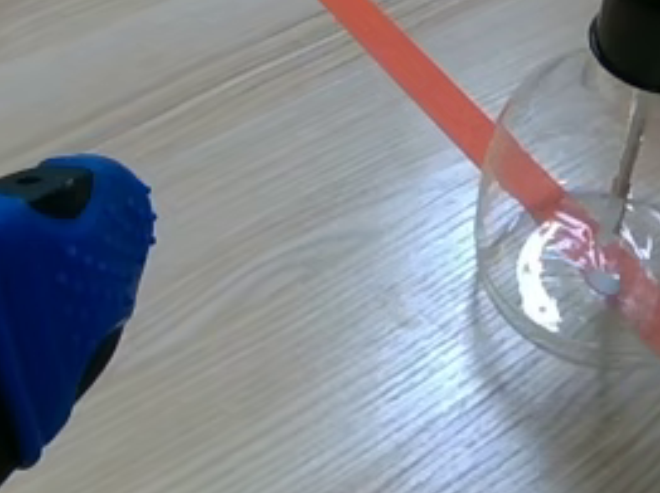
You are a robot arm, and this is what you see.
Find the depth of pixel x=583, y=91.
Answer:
27.5 cm.
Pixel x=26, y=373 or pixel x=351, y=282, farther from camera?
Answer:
Pixel x=351, y=282.
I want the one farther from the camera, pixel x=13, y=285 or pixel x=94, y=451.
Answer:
Pixel x=94, y=451.
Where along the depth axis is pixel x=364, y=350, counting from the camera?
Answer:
34.6 cm.
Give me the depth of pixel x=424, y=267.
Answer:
36.3 cm.
